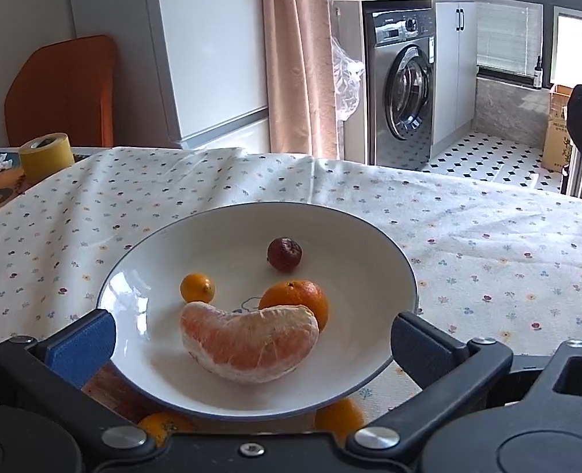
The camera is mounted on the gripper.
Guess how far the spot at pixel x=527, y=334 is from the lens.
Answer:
Around 0.259 metres.
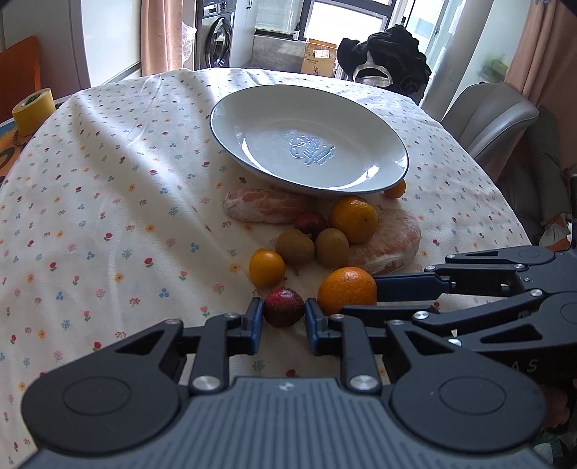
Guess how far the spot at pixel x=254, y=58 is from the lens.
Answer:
Around 2.293 metres.
